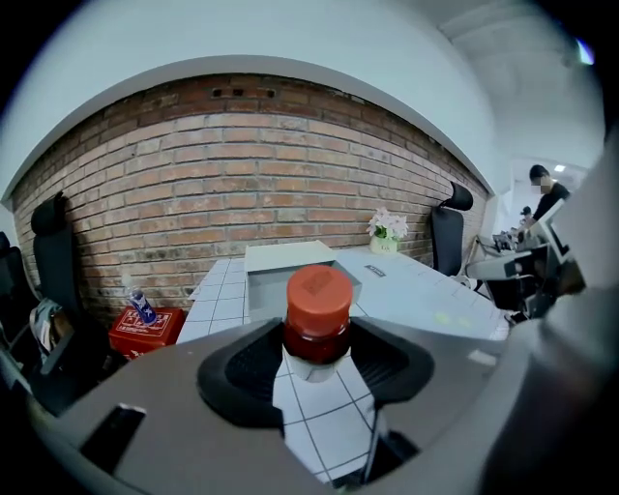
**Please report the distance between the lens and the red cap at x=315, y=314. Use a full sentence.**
The depth of the red cap at x=315, y=314 is 0.054 m.

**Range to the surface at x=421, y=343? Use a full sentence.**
The estimated depth of the surface at x=421, y=343 from the camera is 0.045 m.

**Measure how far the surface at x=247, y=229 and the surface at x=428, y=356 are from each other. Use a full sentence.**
The vector from the surface at x=247, y=229 to the surface at x=428, y=356 has a length of 0.568 m.

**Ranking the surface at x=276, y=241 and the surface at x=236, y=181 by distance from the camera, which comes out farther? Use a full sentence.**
Of the surface at x=276, y=241 and the surface at x=236, y=181, the more remote from the camera is the surface at x=276, y=241.

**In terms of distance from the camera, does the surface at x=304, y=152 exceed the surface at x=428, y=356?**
Yep.

